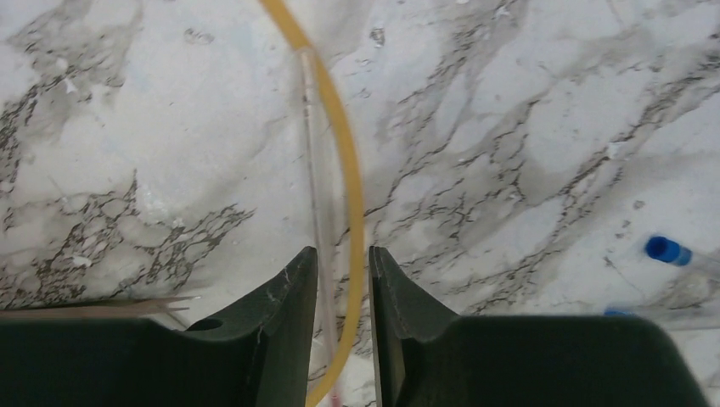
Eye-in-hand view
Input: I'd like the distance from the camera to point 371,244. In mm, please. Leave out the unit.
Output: 195
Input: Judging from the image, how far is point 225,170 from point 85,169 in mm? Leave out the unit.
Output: 66
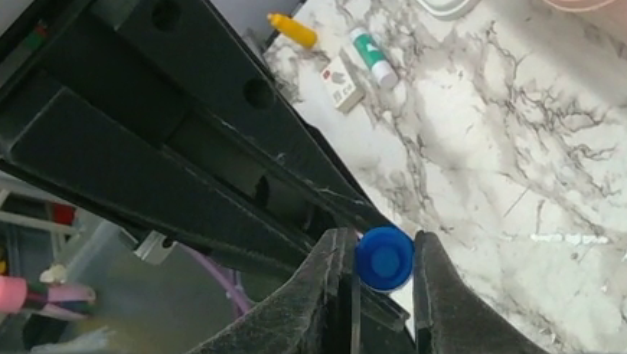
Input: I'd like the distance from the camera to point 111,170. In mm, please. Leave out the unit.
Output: 164
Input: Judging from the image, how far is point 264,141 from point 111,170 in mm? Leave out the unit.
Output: 40
